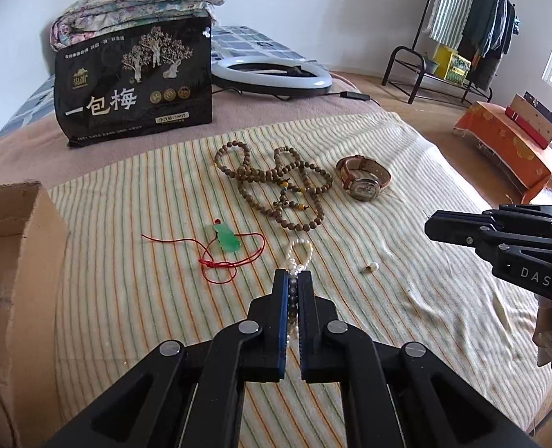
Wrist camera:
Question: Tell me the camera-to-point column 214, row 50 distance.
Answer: Point column 214, row 50 sits about 675 mm away.

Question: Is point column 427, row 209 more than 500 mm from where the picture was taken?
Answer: No

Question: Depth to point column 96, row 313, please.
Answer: Roughly 147 mm from the viewpoint.

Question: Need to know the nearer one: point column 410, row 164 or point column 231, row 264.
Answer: Going with point column 231, row 264.

